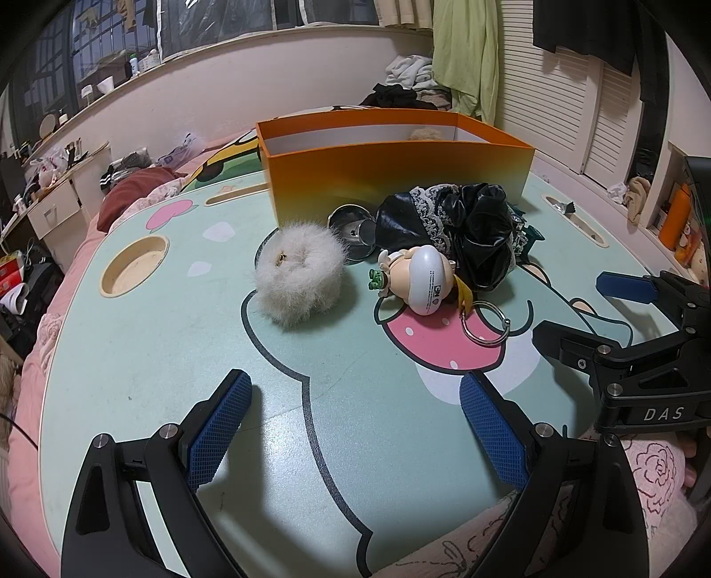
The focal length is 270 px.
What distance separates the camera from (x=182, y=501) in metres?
0.04

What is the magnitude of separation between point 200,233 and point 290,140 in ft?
0.41

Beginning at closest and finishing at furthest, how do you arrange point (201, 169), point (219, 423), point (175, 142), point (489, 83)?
point (219, 423)
point (201, 169)
point (489, 83)
point (175, 142)

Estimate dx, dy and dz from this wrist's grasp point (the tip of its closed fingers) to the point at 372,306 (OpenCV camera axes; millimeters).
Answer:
(10, -30, 19)

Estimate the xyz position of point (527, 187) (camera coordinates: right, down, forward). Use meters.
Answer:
(0.222, -0.141, 0.278)

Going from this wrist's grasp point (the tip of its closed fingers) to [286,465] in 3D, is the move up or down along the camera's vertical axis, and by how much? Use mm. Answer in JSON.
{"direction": "down", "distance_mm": 33}

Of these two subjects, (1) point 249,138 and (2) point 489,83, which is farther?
(2) point 489,83

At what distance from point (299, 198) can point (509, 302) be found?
14.5cm

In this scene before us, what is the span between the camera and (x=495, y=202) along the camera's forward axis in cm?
11.7

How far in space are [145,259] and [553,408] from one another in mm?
313

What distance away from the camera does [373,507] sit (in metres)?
0.08

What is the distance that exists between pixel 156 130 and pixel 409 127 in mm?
1445

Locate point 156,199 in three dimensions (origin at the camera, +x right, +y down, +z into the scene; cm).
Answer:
(-54.0, -26.8, 56.7)

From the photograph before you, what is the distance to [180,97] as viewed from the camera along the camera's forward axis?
0.87 meters

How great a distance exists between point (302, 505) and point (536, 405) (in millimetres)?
115

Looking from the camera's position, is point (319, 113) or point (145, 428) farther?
point (319, 113)

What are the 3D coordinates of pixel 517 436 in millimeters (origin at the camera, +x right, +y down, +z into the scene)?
(48, 41, 62)

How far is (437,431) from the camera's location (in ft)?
0.34

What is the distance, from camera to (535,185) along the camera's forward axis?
0.950 feet

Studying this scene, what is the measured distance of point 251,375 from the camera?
121 millimetres

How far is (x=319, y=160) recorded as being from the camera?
14.4 centimetres

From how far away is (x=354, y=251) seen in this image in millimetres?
170

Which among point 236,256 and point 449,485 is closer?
point 449,485

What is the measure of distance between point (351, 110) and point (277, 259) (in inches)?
7.89

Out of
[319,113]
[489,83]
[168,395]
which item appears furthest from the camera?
[489,83]

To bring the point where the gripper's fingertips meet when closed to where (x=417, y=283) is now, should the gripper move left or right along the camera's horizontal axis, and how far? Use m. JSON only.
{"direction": "right", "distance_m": 0.030}

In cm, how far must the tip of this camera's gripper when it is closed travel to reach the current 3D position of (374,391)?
1.8
